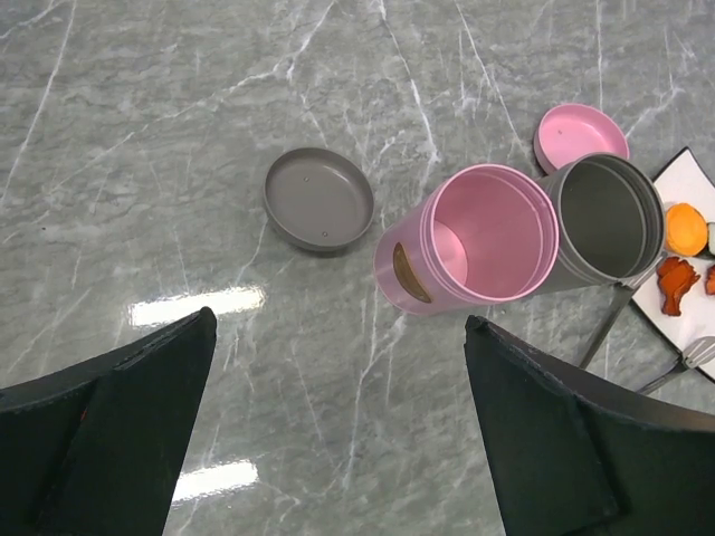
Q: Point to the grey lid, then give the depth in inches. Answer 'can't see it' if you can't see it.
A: (318,201), 17.6 in
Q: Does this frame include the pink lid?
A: yep
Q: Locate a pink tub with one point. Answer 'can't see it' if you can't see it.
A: (480,240)
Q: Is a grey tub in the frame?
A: yep
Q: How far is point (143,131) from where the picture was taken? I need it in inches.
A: 16.8 in, roughly.
